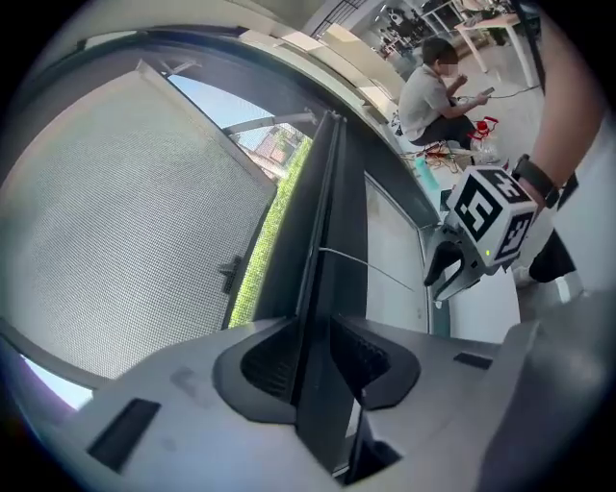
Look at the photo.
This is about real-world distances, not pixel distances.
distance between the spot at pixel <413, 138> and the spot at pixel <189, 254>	59.5 inches.
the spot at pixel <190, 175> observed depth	13.1 inches.
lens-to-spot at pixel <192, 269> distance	12.6 inches.
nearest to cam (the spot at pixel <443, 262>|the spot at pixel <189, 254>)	The spot at pixel <443, 262>.
